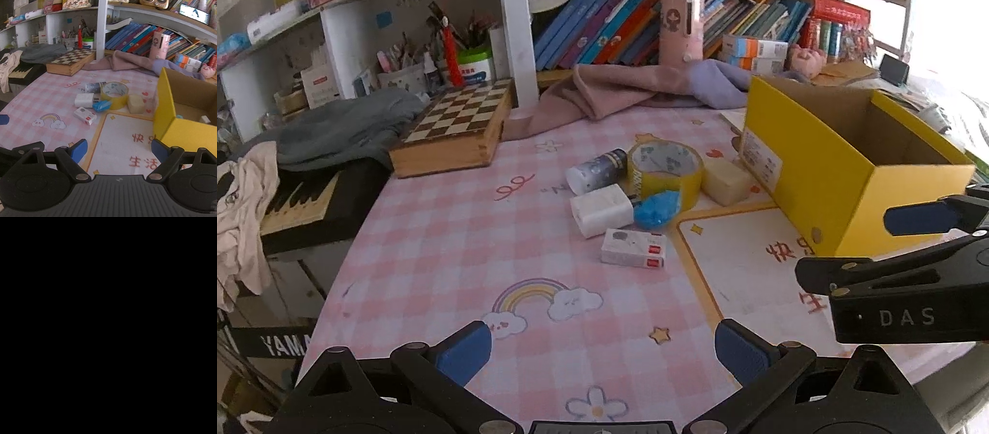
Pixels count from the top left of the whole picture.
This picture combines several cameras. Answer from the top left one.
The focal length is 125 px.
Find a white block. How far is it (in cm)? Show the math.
Position in the image: (84, 100)
Endpoints: (74, 100), (99, 100)
Size in pixels = 99 − 74 = 25 px
Physical size ≈ 7.1 cm
Depth = focal length × physical size ÷ size in pixels = 125 × 7.1 ÷ 25 = 35.5 cm
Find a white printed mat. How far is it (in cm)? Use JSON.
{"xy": [123, 142], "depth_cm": 28.4}
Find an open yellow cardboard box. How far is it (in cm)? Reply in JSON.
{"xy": [194, 132], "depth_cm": 19.8}
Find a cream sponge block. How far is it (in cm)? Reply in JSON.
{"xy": [136, 104], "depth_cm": 34.5}
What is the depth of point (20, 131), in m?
0.262
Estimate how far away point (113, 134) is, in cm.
29.9
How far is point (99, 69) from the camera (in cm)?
55.3
